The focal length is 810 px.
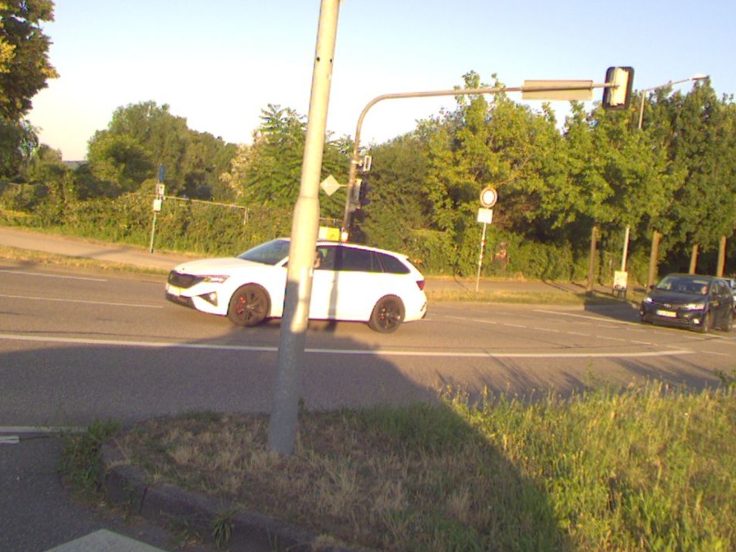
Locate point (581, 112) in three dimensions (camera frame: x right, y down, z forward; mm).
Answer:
(8882, -6548, 33873)

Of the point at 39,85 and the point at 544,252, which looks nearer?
the point at 39,85

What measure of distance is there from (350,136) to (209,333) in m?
22.9

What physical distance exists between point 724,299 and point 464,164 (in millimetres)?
11842

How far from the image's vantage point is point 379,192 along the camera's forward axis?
108ft

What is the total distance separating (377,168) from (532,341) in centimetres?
1772

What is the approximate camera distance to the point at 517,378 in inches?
418

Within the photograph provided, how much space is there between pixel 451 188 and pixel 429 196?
5.92ft

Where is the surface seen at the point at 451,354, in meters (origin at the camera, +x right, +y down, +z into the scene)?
(1.25, 1.13, 12.40)

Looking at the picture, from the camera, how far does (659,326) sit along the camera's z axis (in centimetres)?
2503

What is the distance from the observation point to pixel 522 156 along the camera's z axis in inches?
1300

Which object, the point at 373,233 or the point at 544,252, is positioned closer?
the point at 373,233

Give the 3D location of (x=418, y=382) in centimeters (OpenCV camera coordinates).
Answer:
(57, 115, 926)

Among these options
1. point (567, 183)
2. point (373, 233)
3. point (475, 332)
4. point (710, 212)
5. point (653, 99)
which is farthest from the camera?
point (710, 212)

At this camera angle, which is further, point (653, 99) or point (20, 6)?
point (653, 99)

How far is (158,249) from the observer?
2764cm

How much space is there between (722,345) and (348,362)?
43.7 ft

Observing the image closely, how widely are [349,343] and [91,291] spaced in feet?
18.4

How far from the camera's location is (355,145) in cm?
3286

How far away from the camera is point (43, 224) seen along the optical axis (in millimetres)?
31748

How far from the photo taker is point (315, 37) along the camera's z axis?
4.64 metres

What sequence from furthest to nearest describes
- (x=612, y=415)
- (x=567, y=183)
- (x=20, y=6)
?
(x=567, y=183) → (x=20, y=6) → (x=612, y=415)

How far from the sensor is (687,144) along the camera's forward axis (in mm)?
40129
